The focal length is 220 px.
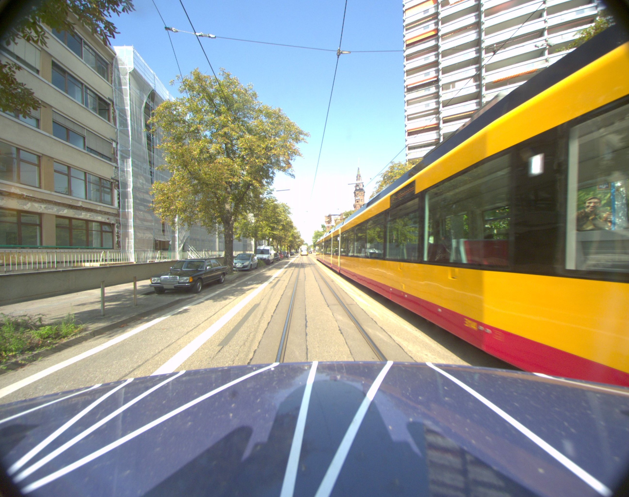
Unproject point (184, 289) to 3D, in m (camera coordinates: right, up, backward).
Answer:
(-5.05, -1.47, -8.50)

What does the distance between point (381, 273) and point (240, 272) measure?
50.4 ft

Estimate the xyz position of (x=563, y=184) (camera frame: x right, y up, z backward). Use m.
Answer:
(4.10, 1.10, -3.66)

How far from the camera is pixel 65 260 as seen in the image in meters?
17.0

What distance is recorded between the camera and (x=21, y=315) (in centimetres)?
631

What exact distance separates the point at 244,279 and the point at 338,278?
6.22m

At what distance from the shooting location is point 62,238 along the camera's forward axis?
71.0ft

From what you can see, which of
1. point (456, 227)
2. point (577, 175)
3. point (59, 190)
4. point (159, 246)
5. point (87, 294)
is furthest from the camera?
point (159, 246)

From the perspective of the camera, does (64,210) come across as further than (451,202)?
Yes

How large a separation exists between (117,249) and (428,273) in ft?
92.3

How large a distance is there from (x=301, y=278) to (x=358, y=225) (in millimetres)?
6076

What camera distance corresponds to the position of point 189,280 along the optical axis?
9.08 meters

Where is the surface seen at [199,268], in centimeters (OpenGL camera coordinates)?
(-616, -94, -1172)

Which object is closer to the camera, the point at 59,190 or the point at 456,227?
the point at 456,227

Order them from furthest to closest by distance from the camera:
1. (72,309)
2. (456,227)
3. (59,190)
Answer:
(59,190) > (72,309) > (456,227)

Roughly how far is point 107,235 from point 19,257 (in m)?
7.90

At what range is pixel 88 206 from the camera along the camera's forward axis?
18878 mm

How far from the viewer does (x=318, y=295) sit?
8328 millimetres

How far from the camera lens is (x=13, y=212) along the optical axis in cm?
1420

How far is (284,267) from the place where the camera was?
22.2 metres

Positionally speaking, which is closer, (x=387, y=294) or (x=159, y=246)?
(x=387, y=294)

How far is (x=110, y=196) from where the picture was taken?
2165cm

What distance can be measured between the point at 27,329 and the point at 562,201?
10542 millimetres
